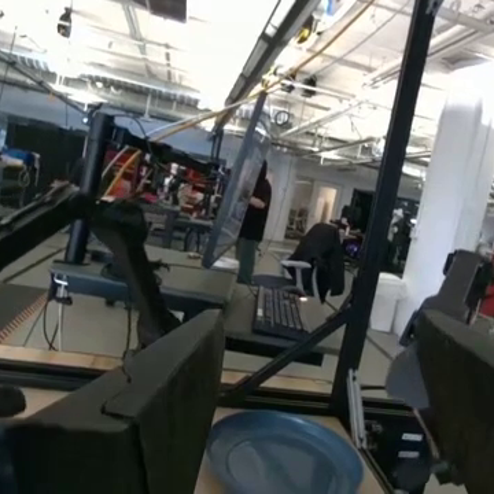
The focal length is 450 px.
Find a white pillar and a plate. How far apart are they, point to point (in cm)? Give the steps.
White pillar: at (474, 121), depth ≈ 399.6 cm
Plate: at (275, 454), depth ≈ 74.2 cm
Difference in the image plane ≈ 231.8 cm
Depth difference = 399.6 - 74.2 = 325.4 cm
Straight-line distance = √(difference in the image plane² + depth difference²) = √(231.8² + 325.4²) = 399.5 cm
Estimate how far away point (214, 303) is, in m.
1.143
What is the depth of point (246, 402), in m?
0.896
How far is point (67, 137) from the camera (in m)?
5.328
